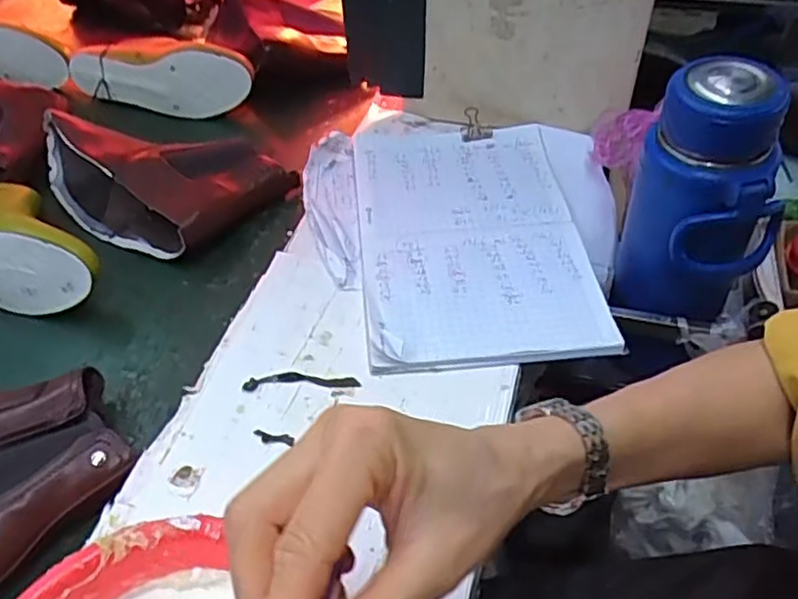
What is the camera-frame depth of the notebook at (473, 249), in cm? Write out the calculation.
Edges: (367, 341), (625, 341)
Real span parallel to the image plane: about 24.8 cm
Span in the image = 625 - 367 = 258 px
Focal length: about 670 px
Depth = focal length * real span / span in the image = 670 * 24.8 / 258 = 64.4 cm
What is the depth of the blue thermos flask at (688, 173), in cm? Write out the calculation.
Edges: (740, 56), (676, 316)
Real span parallel to the image plane: about 21.5 cm
Span in the image = sqrt((740 - 676)^2 + (316 - 56)^2) = 268 px
Depth = focal length * real span / span in the image = 670 * 21.5 / 268 = 53.8 cm
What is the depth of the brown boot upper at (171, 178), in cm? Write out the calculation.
Edges: (46, 143), (298, 185)
Real span parallel to the image plane: about 27.6 cm
Span in the image = sqrt((298 - 46)^2 + (185 - 143)^2) = 255 px
Depth = focal length * real span / span in the image = 670 * 27.6 / 255 = 72.5 cm
